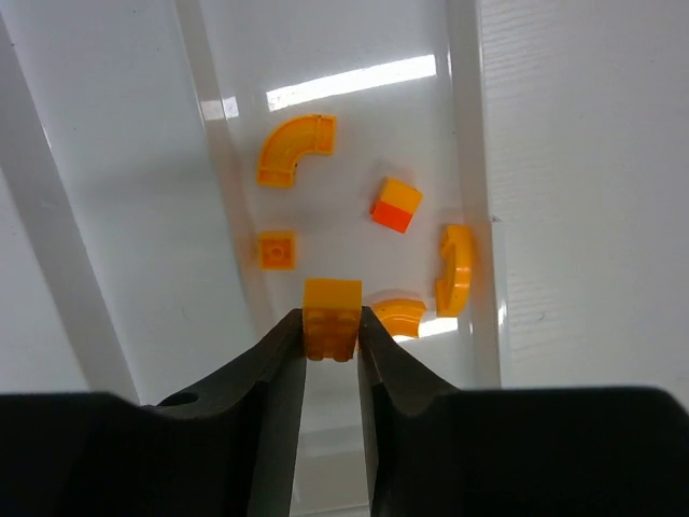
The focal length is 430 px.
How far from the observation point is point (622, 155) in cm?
19.4

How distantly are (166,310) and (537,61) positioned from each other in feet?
0.67

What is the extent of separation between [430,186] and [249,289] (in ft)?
0.32

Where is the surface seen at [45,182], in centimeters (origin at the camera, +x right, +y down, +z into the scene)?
(-13.6, -3.6, 19.0)

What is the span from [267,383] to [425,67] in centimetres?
15.0

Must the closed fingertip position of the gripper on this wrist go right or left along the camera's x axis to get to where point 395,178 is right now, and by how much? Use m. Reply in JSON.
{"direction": "right", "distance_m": 0.027}

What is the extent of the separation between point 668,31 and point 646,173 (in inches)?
2.34

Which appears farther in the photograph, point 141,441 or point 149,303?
point 149,303

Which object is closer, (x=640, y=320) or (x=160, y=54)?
(x=160, y=54)

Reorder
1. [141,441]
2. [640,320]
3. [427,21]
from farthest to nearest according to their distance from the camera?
[640,320] → [427,21] → [141,441]

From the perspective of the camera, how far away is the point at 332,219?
19.8cm

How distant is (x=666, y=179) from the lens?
199 millimetres

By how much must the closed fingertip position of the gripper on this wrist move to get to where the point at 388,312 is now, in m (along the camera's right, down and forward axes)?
(0.025, 0.006, 0.059)

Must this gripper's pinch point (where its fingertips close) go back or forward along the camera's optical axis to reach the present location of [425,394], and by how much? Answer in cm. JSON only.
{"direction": "back", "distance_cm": 7.4}

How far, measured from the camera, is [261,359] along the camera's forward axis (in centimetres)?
9.7

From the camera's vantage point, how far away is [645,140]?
19.2cm

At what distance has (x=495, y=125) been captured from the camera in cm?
18.8

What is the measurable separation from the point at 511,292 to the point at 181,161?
17.0 centimetres

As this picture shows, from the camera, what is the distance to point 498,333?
0.695ft

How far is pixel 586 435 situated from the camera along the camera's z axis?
32 mm

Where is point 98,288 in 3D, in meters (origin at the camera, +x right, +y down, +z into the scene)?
(-0.121, 0.013, 0.206)

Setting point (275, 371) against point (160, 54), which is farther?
point (160, 54)

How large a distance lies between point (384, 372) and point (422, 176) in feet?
0.41

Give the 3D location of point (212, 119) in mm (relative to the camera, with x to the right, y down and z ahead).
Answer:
(-58, -62, 183)

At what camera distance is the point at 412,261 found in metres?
0.21

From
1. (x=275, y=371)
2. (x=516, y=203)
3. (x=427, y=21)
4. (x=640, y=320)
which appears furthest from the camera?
(x=640, y=320)

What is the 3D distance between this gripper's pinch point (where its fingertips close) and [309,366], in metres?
0.08
